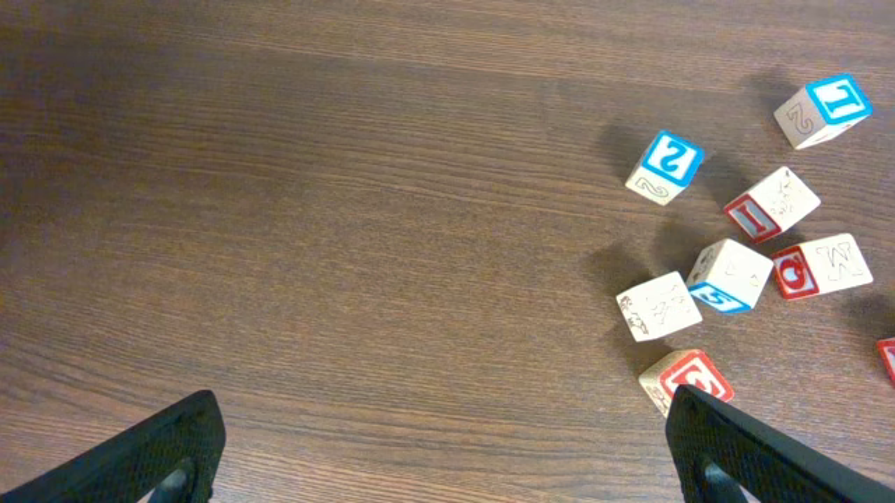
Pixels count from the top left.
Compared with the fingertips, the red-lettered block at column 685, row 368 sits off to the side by 13.0 cm right.
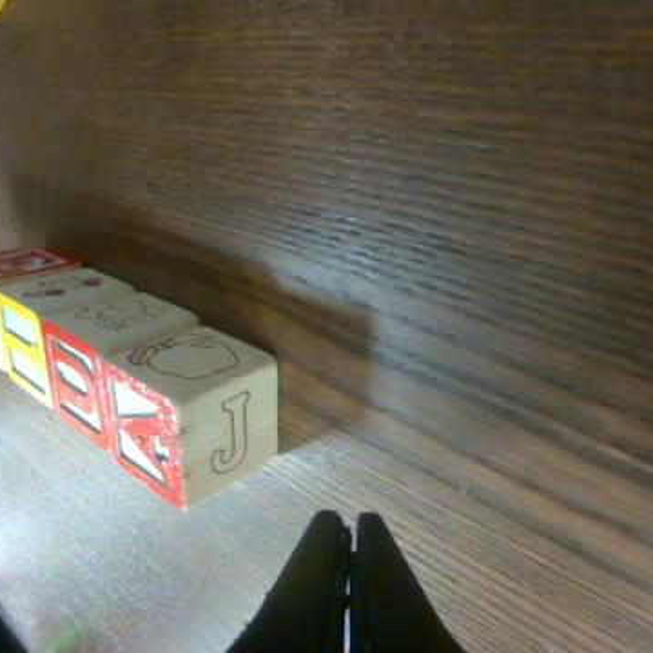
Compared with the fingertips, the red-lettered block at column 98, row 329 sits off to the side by 6.2 cm left.
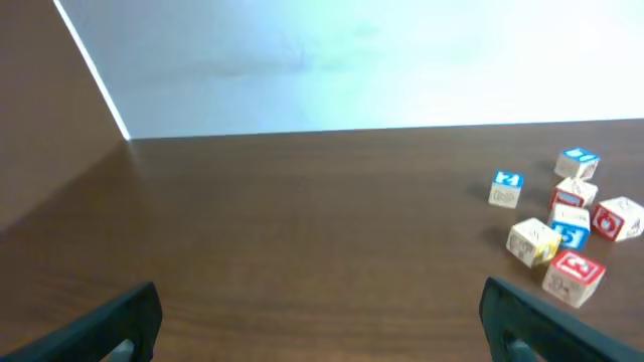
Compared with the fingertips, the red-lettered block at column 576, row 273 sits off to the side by 21.2 cm right.
